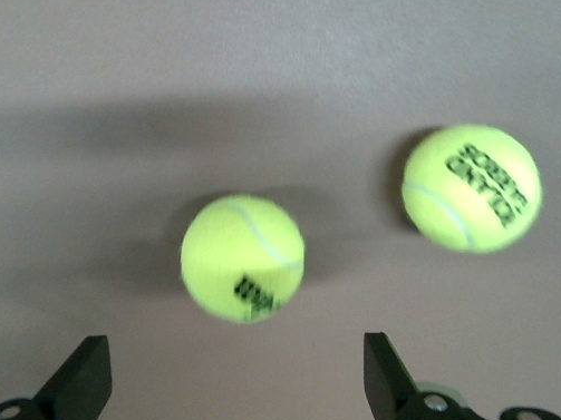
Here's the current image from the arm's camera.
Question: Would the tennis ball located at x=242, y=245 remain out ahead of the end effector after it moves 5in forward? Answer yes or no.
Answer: no

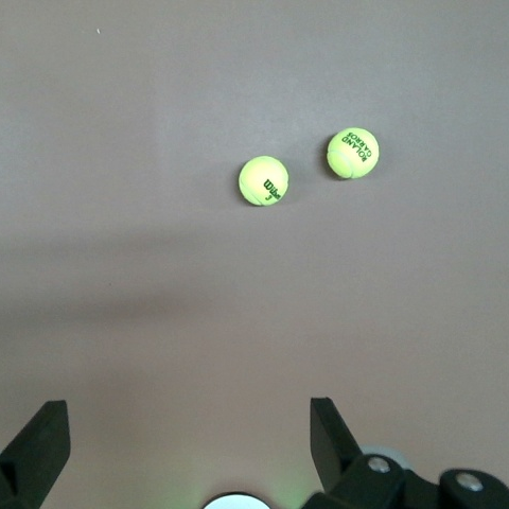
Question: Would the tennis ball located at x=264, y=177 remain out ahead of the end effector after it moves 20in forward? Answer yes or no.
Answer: no

